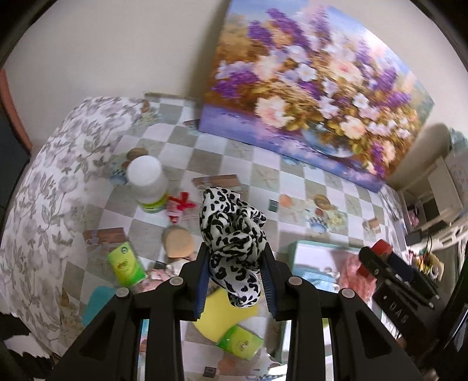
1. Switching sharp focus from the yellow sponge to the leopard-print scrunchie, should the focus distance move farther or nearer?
nearer
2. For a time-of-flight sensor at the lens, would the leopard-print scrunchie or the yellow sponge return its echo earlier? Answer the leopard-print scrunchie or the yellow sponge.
the leopard-print scrunchie
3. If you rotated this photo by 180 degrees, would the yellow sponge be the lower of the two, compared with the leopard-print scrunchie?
no
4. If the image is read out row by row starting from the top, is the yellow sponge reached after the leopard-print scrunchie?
yes
